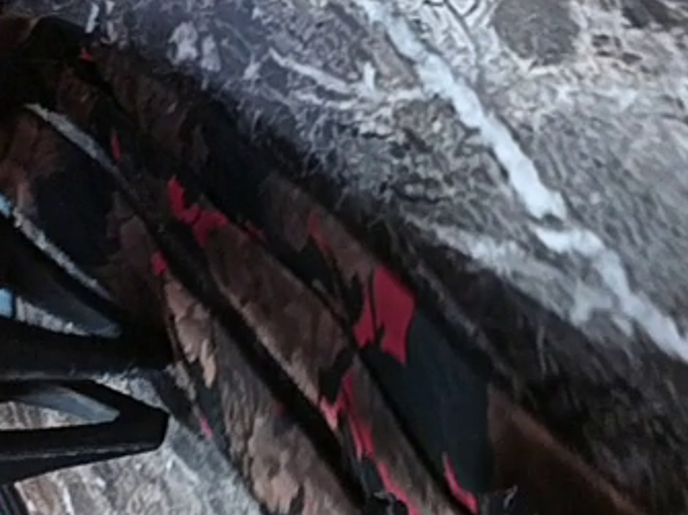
Of the surface at [276, 144] and the surface at [493, 405], the shallower in depth is the surface at [493, 405].
From where the picture was taken, the surface at [588, 56] is about 4 in away.
Along the camera's viewing axis, the surface at [563, 11] is 4 in out.
The surface at [629, 132] lies at a distance from the surface at [493, 405] of about 2 in.
